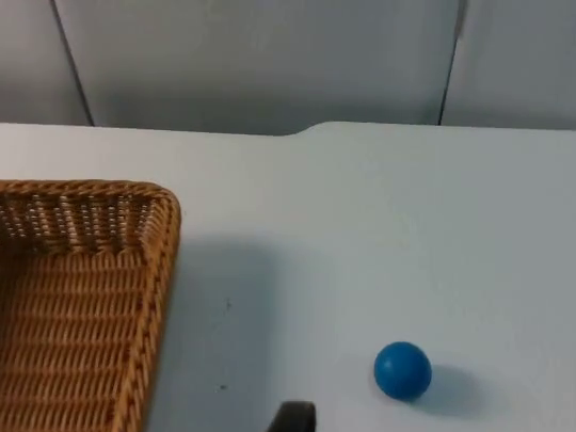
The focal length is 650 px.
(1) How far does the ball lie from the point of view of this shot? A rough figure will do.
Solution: 18 inches
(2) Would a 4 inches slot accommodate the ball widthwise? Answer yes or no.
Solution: yes
